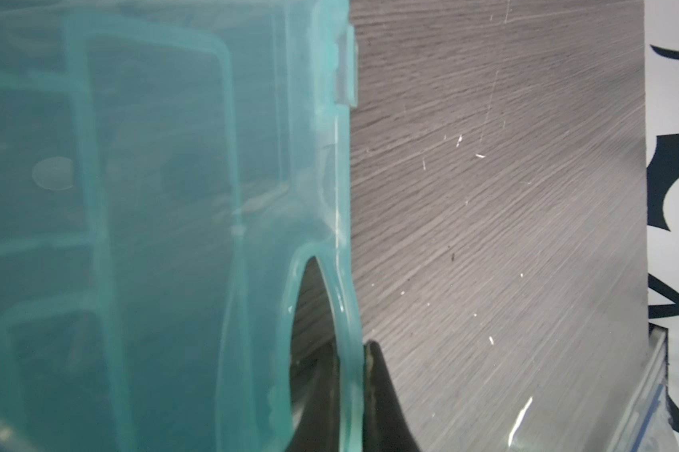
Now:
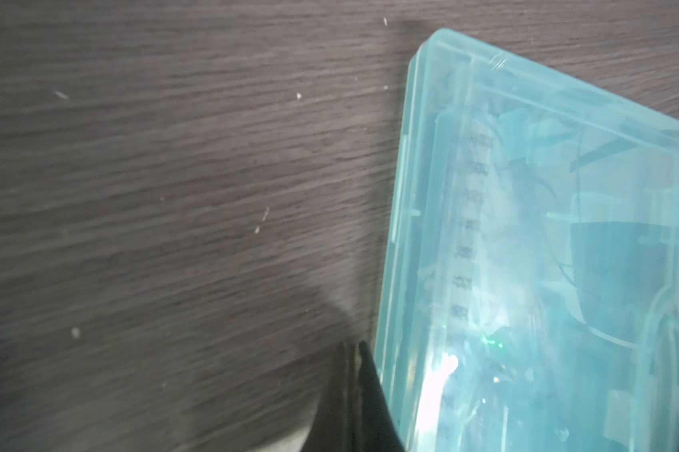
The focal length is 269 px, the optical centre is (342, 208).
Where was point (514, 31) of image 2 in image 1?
out of view
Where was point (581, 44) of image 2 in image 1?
out of view
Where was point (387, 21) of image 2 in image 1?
out of view
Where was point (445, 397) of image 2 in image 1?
out of view
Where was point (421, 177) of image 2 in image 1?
out of view
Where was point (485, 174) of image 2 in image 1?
out of view
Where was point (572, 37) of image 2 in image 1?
out of view
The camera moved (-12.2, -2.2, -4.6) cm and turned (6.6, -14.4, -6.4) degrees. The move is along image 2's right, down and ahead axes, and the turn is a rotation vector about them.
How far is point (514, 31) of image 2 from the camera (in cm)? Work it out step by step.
Same point in image 1: out of view, so can't triangulate
Depth by eye ~ 11.0 cm
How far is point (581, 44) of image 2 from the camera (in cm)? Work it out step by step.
Same point in image 1: out of view, so can't triangulate
Depth by eye ~ 12.1 cm
